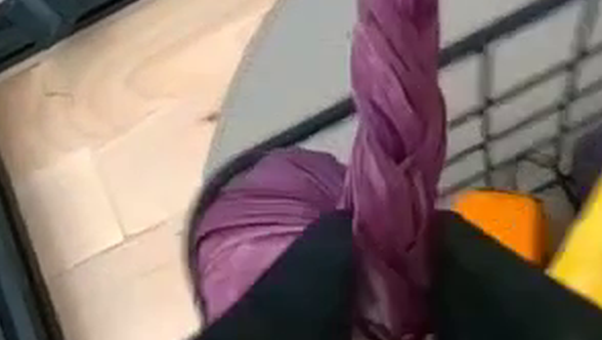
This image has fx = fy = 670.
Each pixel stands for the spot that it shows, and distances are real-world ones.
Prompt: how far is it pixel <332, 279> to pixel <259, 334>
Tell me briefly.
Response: Straight-line distance, pixel <332, 279> to pixel <259, 334>: 0.7 inches.

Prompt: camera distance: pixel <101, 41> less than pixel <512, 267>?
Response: no

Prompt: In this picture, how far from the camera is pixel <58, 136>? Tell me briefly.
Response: Along the camera's viewing axis, pixel <58, 136> is 12.5 inches out.

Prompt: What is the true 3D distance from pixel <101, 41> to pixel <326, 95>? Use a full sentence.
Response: The segment joining pixel <101, 41> and pixel <326, 95> has a length of 4.5 inches.

